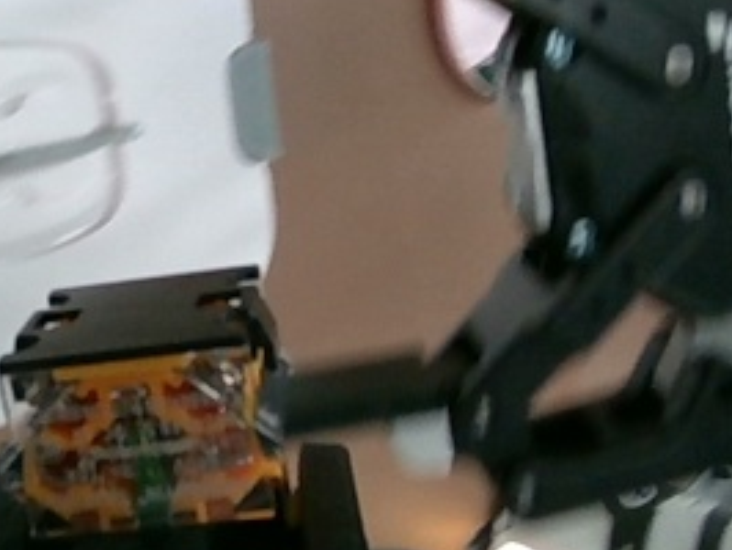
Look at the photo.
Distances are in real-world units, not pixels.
Straight-line distance, the point at (683, 287) to the point at (133, 287): ten centimetres.
In camera coordinates, the point at (133, 287) has a depth of sixteen centimetres.
Measured from the camera, the point at (235, 474) is fourteen centimetres away.
